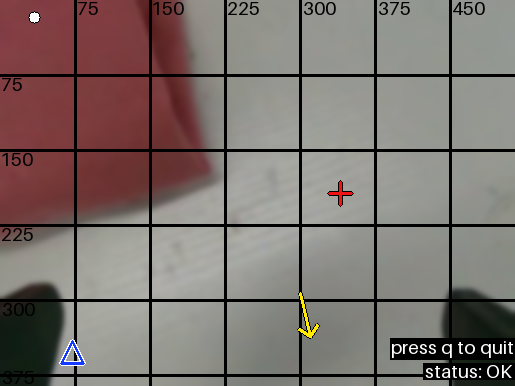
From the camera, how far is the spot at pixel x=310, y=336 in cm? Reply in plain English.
31.7 cm or so.
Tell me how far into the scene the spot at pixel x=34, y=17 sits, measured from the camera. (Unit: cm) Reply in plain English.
27.5 cm.
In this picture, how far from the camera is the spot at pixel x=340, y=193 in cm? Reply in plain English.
It's roughly 32.2 cm from the lens.
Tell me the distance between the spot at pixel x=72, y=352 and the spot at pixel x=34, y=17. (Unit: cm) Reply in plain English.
Roughly 15.7 cm.
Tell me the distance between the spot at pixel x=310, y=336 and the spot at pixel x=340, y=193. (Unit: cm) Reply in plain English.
Around 7.0 cm.
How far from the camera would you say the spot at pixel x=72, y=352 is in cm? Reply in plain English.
It's about 32.3 cm away.
